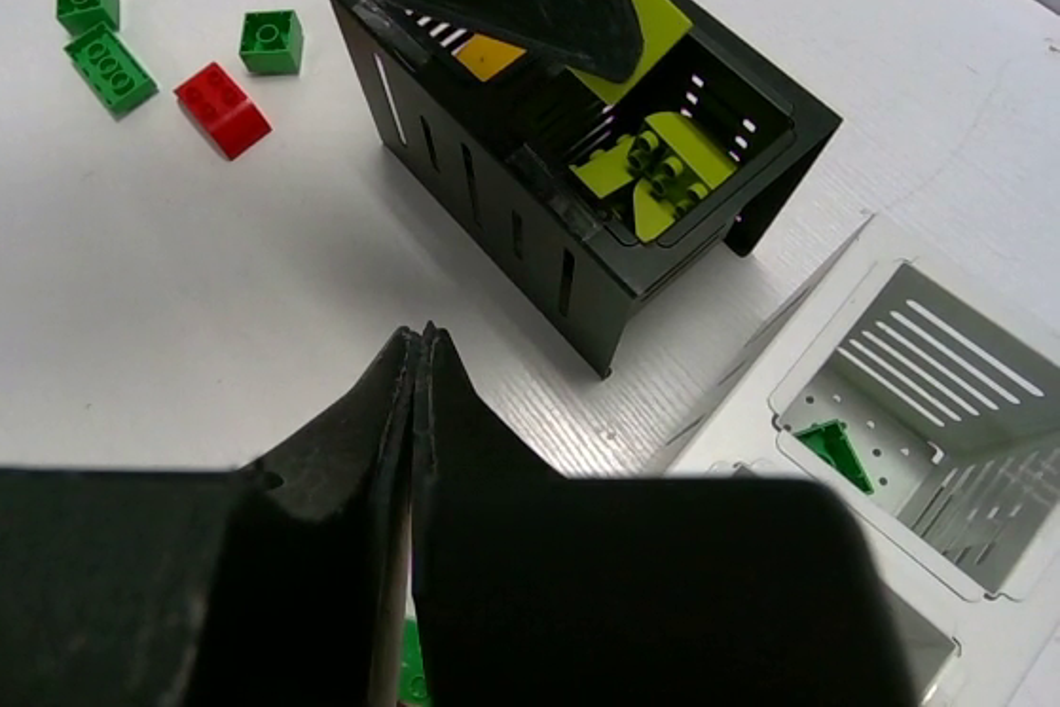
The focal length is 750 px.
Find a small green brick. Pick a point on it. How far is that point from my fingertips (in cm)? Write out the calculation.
Where the fingertips would meet: at (422, 345), depth ≈ 14.9 cm
Small green brick: at (118, 80), depth ≈ 46.8 cm
Ahead = object depth - fingertip depth = 46.8 - 14.9 = 31.9 cm
Right of the fingertips ≈ -20.6 cm
Down from the fingertips ≈ -13.2 cm
Distance = sqrt(ahead^2 + right^2 + down^2) = sqrt(31.9^2 + (-20.6)^2 + (-13.2)^2) = 40.2 cm
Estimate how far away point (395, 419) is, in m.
0.096
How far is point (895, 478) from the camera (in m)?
0.326
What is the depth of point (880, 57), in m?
0.428
